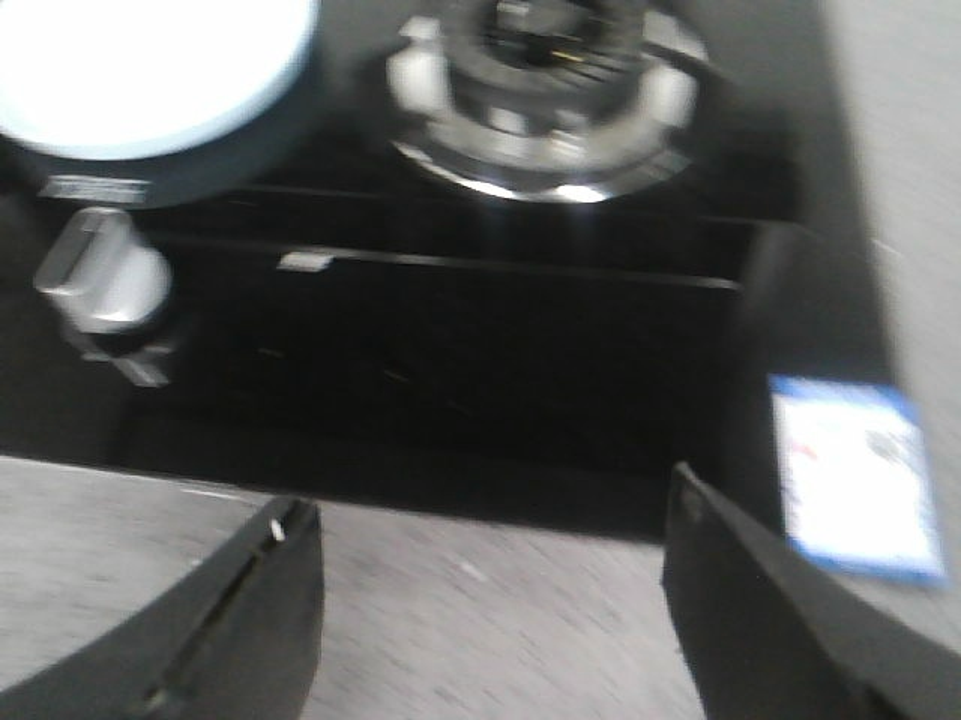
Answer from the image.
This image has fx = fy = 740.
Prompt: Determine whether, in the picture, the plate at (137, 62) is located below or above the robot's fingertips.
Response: above

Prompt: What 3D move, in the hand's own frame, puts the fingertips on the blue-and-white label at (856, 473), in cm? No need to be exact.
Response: 13 cm right, 7 cm down, 14 cm forward

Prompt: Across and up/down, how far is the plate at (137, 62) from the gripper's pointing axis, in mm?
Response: 193 mm left, 72 mm up

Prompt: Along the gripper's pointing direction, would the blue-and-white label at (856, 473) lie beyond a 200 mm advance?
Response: no

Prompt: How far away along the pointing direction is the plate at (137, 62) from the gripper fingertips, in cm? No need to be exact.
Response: ~34 cm

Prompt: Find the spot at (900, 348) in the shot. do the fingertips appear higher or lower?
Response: lower

